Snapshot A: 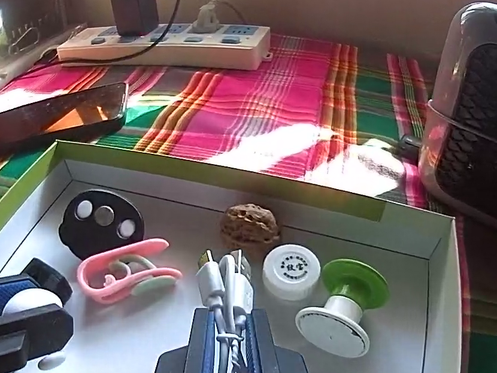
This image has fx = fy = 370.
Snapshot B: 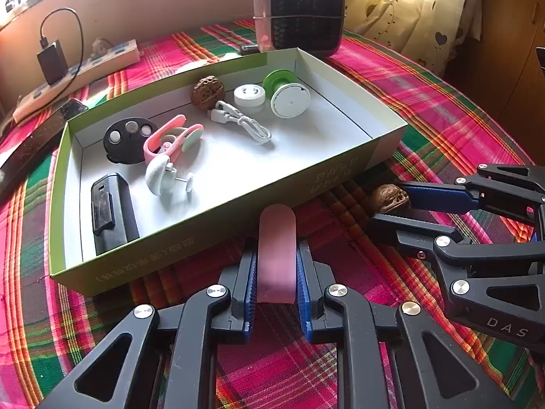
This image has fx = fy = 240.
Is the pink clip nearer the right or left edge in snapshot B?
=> left
